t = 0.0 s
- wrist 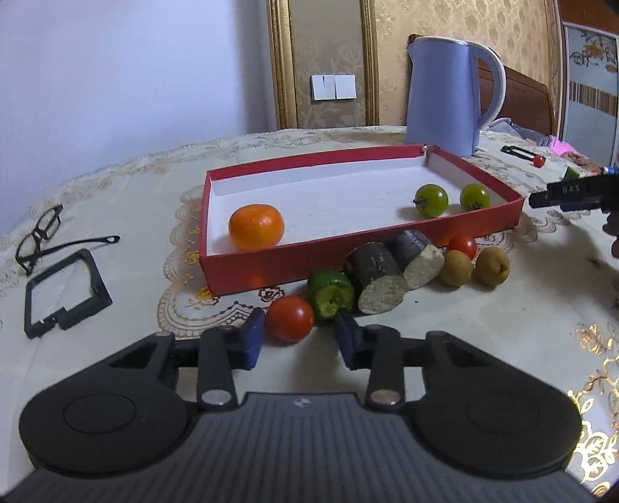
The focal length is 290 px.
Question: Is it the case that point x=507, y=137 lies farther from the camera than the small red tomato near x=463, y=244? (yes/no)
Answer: yes

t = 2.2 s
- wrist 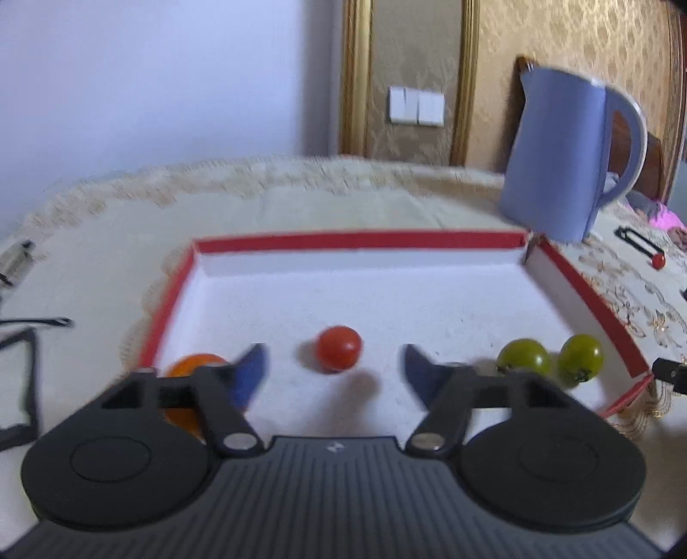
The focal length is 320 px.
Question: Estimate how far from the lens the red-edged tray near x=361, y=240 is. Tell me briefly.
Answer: Around 0.254m.

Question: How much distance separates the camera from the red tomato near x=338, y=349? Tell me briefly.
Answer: 0.170m.

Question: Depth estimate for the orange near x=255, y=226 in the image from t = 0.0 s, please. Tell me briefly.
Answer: I'd estimate 0.210m.

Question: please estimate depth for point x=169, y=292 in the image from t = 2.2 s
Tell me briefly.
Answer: About 0.181m from the camera.

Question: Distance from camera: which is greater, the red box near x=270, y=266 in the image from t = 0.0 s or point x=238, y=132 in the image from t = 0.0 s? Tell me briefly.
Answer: Point x=238, y=132 in the image from t = 0.0 s is more distant.

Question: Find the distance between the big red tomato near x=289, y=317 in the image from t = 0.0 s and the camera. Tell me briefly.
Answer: Maybe 0.142m.

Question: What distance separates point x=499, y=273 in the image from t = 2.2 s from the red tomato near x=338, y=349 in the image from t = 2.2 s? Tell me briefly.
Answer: Estimated: 0.182m.

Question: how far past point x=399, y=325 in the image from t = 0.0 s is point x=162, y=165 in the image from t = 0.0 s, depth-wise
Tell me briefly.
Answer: Close to 0.327m.

